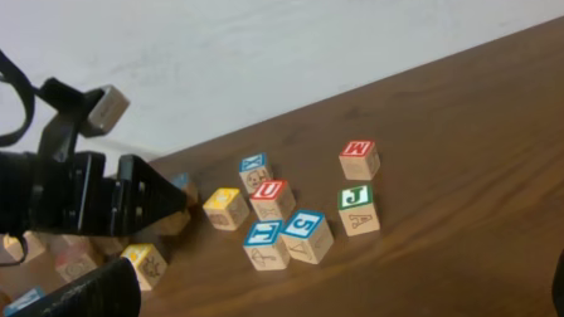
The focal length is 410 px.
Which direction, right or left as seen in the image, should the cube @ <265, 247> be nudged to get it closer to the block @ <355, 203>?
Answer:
right
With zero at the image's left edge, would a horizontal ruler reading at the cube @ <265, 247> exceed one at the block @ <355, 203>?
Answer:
no
